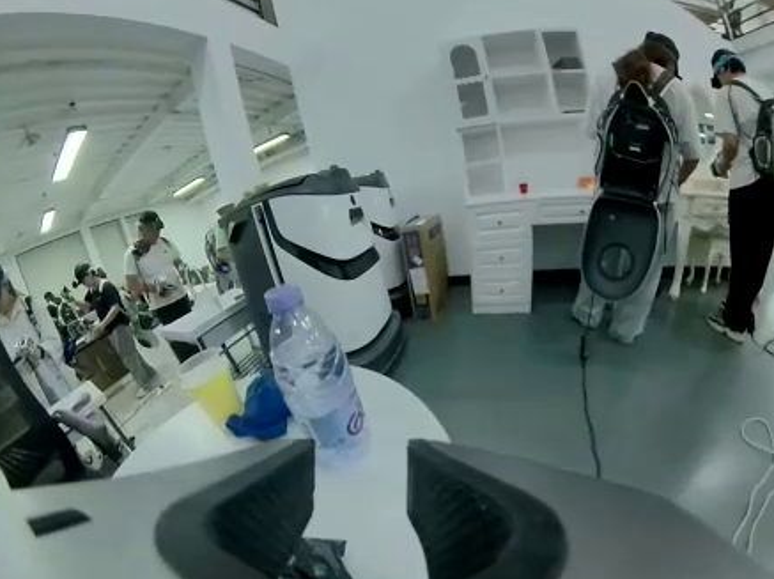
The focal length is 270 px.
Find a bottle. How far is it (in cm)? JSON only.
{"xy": [307, 356], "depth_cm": 21.5}
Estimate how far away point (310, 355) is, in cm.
21.5
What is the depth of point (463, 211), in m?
1.956
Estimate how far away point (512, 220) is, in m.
1.413
